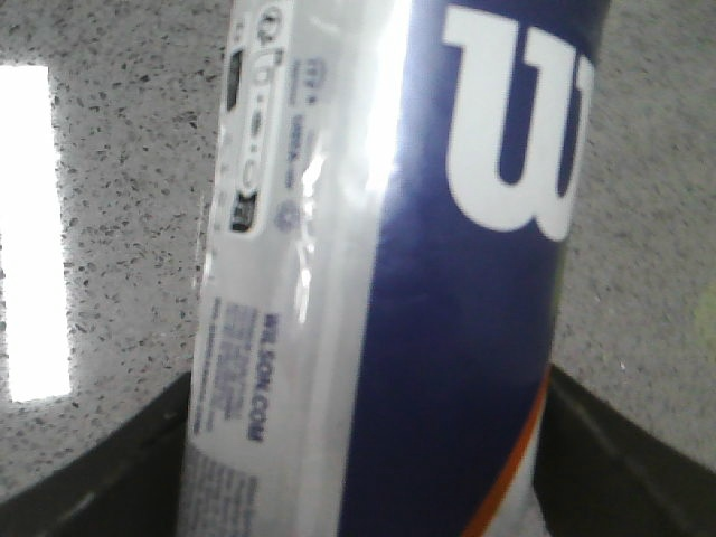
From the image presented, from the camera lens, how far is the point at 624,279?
0.953ft

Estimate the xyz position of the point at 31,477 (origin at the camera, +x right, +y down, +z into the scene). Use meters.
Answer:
(-0.115, 0.079, 0.197)

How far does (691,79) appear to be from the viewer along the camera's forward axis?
319 millimetres

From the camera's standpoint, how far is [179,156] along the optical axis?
8.81 inches

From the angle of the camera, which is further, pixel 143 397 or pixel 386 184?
pixel 143 397

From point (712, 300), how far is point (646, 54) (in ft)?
0.47

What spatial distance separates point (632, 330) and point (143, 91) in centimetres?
26.0

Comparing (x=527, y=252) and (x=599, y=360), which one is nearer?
(x=527, y=252)

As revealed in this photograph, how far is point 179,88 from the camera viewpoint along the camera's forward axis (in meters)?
0.23

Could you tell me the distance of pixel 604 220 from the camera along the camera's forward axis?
290 millimetres

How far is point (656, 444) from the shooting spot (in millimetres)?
80

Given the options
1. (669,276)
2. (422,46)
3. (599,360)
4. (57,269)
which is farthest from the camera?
(669,276)

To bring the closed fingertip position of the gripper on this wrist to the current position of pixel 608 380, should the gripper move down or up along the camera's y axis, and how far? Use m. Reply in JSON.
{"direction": "down", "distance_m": 0.031}

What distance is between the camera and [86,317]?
0.21m

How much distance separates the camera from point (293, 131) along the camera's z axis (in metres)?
0.07

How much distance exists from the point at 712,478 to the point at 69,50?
238 mm

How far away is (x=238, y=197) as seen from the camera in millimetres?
76

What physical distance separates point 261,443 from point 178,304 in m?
0.15

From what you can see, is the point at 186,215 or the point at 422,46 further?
the point at 186,215

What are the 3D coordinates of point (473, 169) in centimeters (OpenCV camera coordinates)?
(1.6, -1.1, 7.3)

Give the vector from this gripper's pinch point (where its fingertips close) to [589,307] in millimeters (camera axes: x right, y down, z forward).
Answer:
(116, -6, 165)

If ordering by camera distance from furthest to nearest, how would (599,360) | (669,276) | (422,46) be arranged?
1. (669,276)
2. (599,360)
3. (422,46)

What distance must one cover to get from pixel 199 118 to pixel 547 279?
0.598 feet

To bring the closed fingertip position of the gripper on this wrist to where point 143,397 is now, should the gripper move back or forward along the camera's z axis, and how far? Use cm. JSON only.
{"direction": "forward", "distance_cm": 9.5}

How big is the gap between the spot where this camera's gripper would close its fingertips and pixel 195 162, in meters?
0.15

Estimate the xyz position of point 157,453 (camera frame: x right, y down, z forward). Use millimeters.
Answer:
(-31, 31, 88)

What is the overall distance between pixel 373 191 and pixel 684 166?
30.5cm
